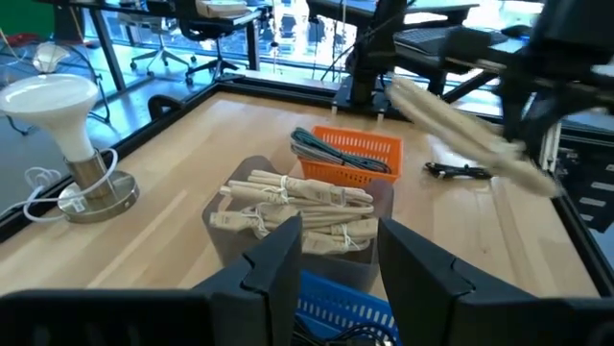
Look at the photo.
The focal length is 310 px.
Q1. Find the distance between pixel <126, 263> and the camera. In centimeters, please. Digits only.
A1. 37

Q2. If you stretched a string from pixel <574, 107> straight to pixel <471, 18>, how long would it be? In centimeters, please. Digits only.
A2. 125

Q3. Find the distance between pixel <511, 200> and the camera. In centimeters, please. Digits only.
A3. 50

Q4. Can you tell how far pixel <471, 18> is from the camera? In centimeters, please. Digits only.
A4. 126

